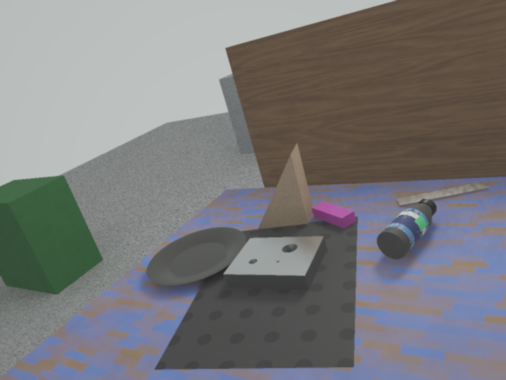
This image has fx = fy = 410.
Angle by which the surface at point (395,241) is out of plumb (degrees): 0
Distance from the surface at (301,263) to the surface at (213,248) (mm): 222
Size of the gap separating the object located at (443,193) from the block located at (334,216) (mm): 83
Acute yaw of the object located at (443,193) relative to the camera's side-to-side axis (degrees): 5
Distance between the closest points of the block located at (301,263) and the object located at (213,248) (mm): 6
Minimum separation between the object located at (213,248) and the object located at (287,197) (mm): 40
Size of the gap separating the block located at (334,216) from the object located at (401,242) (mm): 92
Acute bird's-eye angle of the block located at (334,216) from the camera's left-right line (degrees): 58
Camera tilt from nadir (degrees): 70
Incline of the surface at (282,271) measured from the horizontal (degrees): 1
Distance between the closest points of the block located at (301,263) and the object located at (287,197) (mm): 78
